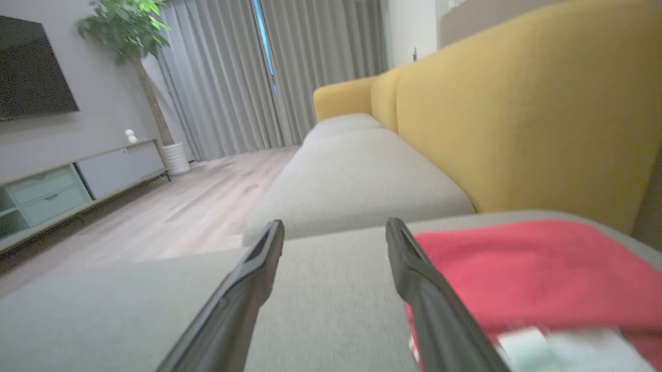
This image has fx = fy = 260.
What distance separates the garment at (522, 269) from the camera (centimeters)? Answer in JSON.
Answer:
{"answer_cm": 20.2}
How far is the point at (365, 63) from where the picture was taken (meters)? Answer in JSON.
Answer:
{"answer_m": 3.250}
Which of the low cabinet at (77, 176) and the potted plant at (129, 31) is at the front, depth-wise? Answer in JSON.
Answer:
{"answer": "low cabinet"}
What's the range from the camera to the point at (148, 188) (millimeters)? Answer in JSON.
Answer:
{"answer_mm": 2700}
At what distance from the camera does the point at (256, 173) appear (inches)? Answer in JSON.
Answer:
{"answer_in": 97.3}
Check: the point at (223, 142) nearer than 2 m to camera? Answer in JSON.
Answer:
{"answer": false}
